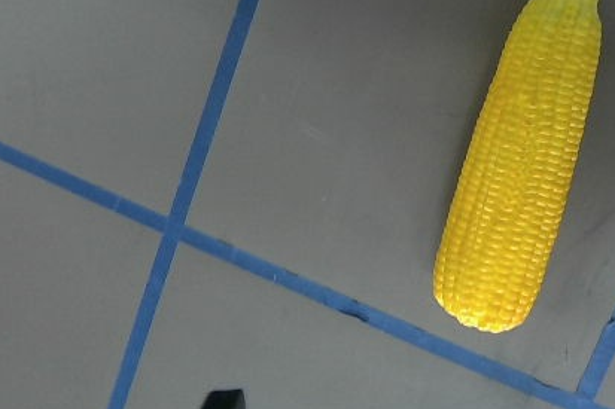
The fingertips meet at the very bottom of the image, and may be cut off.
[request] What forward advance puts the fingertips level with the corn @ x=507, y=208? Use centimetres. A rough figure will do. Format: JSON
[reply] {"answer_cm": 15}
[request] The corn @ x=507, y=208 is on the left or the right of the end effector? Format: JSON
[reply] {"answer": "right"}
